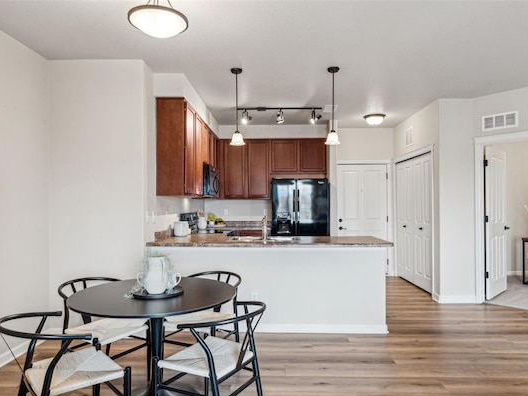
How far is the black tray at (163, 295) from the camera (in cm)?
203.9
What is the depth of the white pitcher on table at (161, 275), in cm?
204.9
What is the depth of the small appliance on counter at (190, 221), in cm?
517.2
